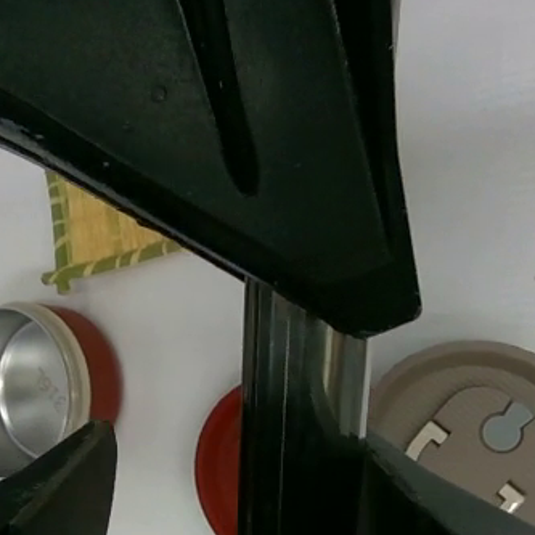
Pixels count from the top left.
Is the round beige lid @ [481, 412] the wrong answer to 'which is more to the left in this image, the round beige lid @ [481, 412] or the red lid @ [217, 460]?'
1. no
2. yes
-> 2.
If the red lid @ [217, 460] rolls and bumps the round beige lid @ [481, 412], does the round beige lid @ [481, 412] get pushed right or left as the camera sees it?
1. right
2. left
-> 1.
